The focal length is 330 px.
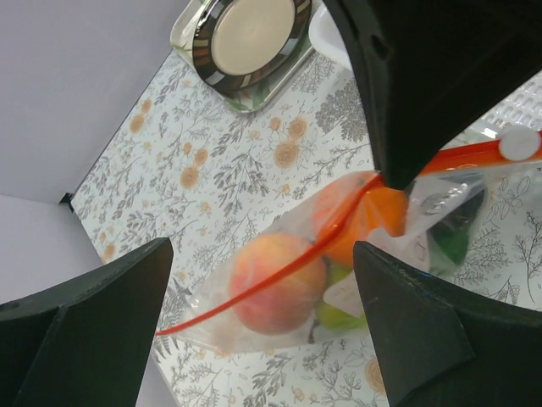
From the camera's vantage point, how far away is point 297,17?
1.597 ft

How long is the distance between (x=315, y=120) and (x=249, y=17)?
22.8 centimetres

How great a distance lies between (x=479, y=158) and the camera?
5.95 inches

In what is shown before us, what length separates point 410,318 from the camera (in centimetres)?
9.1

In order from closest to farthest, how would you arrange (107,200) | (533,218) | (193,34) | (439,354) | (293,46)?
(439,354) → (533,218) → (293,46) → (193,34) → (107,200)

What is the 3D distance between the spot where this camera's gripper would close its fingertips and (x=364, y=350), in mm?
295

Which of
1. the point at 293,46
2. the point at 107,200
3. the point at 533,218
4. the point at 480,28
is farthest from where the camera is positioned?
the point at 107,200

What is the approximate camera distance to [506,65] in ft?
0.382

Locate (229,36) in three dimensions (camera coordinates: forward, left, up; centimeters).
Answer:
(56.0, 6.0, 28.8)

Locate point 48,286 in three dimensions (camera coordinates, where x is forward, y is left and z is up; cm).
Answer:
(55.3, 36.3, -13.4)

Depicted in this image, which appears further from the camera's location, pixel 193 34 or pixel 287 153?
pixel 193 34

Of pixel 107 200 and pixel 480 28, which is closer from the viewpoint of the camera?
pixel 480 28

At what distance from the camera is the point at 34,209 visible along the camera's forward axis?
0.687 meters

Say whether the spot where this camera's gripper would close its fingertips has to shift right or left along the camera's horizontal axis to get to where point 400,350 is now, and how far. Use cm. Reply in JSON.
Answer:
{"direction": "right", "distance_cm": 4.2}

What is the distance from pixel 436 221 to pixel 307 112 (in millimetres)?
331

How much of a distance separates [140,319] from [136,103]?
658 millimetres

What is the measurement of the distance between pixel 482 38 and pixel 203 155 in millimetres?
485

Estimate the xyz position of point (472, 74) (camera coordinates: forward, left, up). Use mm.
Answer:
(117, -74, 47)

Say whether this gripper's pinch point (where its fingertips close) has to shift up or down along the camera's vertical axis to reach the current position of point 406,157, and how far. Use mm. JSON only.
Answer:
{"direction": "up", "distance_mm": 40}

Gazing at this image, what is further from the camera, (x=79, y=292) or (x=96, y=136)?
(x=96, y=136)

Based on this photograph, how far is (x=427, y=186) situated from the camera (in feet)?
0.573

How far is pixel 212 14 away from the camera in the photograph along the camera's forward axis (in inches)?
22.65

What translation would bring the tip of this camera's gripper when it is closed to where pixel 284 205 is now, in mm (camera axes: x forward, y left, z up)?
(316, -29, 19)

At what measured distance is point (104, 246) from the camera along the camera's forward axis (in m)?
0.641

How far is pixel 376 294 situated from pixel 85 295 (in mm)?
92

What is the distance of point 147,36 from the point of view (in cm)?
63.9

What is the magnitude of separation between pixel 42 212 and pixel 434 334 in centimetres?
80.4
